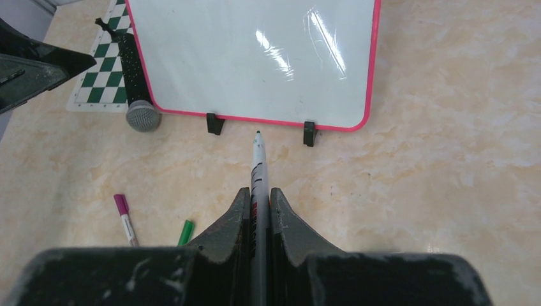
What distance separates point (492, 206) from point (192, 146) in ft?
1.314

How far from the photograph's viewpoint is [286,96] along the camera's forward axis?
1.174ft

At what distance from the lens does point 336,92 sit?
0.327 m

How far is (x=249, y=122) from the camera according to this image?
42.6 centimetres

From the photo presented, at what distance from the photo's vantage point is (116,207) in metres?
0.455

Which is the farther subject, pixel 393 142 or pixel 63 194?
pixel 63 194

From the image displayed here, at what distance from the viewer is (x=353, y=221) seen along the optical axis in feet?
1.094

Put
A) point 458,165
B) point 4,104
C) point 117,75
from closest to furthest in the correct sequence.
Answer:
point 4,104 → point 458,165 → point 117,75

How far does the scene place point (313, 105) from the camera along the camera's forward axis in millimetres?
348

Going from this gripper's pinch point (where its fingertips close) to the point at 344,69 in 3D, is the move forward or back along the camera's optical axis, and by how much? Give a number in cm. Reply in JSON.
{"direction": "forward", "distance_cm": 16.3}

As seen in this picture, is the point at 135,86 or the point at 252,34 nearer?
the point at 252,34

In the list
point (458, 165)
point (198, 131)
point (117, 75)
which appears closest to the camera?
point (458, 165)

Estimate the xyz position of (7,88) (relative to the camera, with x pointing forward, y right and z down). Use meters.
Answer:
(0.269, -0.259, -0.065)

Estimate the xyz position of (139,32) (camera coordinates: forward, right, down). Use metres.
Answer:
(0.410, -0.197, -0.183)

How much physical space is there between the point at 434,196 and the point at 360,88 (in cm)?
15.1

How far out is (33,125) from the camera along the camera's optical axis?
1.970 ft

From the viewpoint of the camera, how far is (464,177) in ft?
1.021

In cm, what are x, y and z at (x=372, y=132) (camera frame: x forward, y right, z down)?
(36.1, 13.4, -2.9)

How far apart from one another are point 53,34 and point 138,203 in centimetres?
57.4

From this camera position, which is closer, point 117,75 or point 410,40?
point 410,40

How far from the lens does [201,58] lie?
0.385 meters

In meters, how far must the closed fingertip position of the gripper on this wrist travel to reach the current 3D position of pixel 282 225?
0.061

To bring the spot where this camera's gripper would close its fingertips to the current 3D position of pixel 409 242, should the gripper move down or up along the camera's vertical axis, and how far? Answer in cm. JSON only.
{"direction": "down", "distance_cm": 7.8}

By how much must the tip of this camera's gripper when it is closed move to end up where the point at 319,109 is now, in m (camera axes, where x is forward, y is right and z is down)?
(0.198, 0.065, -0.078)

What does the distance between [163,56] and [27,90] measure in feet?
0.593

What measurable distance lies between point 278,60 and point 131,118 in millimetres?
265

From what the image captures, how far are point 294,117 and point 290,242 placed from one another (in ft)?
0.988
